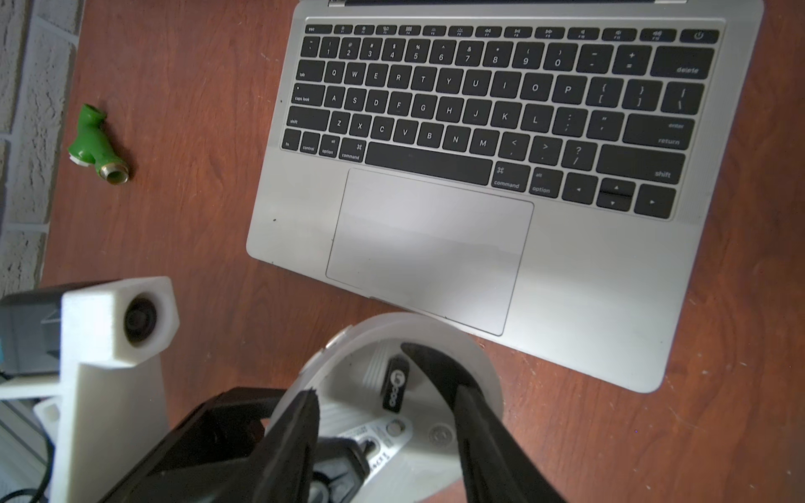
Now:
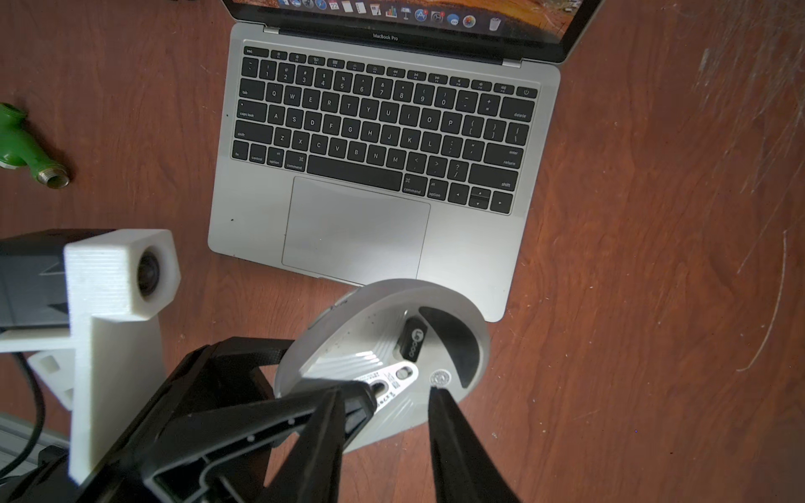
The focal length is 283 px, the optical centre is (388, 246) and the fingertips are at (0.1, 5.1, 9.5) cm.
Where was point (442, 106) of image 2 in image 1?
[555, 68]
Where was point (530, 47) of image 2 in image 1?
out of view
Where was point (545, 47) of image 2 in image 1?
out of view
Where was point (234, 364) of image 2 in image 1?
[233, 415]
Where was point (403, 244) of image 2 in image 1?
[489, 259]
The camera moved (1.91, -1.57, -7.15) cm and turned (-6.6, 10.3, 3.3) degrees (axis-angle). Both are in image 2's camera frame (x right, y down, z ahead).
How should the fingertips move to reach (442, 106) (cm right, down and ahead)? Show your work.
Match in image 1: (555, 68)
Lens distortion: small
Corrected for the turn = (555, 68) rotated by (6.6, -10.3, -3.3) degrees = (492, 29)
Shift in y = 29 - 106 = -77 px
Pixels from centre = 29 - 246 = -217 px
Depth = (focal length × move down - pixels from centre × move ahead) / shift = (283 × (-1.57) - (-217) × (-7.15)) / (-77) = (-444.31 - 1551.55) / (-77) = -1995.86 / (-77) = 25.9 cm
Right of the camera ≈ 5.0 cm
Down from the camera ≈ -12.0 cm
Offset = (right, down, depth) - fingertips = (5.0, -12.0, 25.9) - (0.1, 5.1, 9.5) = (4.9, -17.1, 16.4) cm
Between the fingers? no
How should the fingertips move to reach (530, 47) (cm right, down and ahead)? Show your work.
Match in image 1: out of view, so can't triangulate
Depth ≈ 22.6 cm
Right of the camera ≈ 11.5 cm
Down from the camera ≈ -14.9 cm
Offset = (right, down, depth) - fingertips = (11.5, -14.9, 22.6) - (0.1, 5.1, 9.5) = (11.4, -20.0, 13.1) cm
Between the fingers? no
